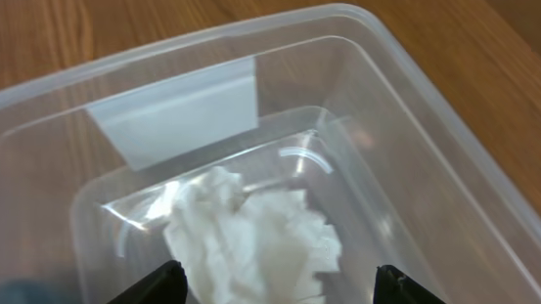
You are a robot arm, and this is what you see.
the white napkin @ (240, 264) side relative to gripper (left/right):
Left
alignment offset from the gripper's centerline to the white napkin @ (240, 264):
Left by 2.1 cm, down by 5.0 cm
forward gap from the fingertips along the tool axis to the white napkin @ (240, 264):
5.9 cm
